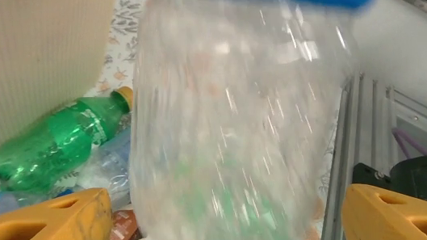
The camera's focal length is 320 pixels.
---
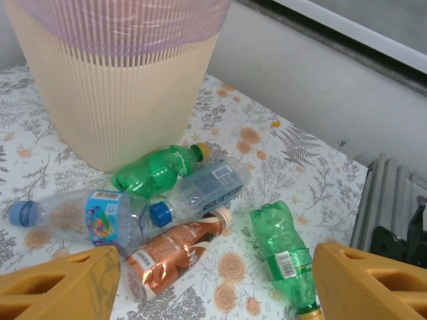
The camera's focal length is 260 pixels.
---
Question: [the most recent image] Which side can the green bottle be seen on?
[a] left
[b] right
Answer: [b] right

